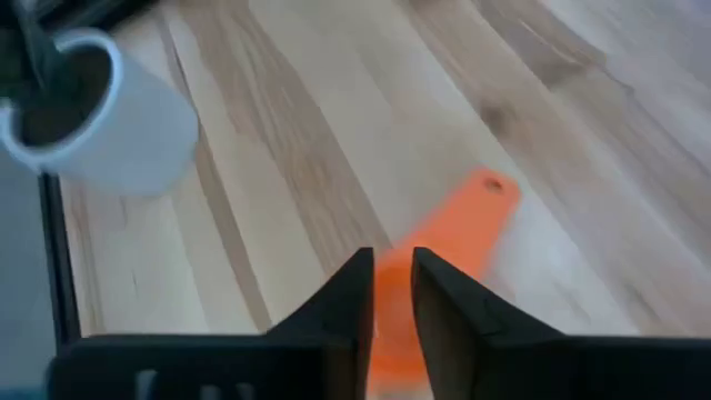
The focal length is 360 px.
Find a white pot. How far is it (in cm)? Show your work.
Pixel: (127, 151)
Endpoints: (64, 174), (146, 72)
Span in pixels = √((146 − 64)² + (174 − 72)²) = 131 px
Physical span ≈ 8.5 cm
Depth = focal length × physical span / span in pixels = 360 × 8.5 / 131 = 23.4 cm
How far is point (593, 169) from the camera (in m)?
0.20
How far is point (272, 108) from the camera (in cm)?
26.3
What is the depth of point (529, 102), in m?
0.21
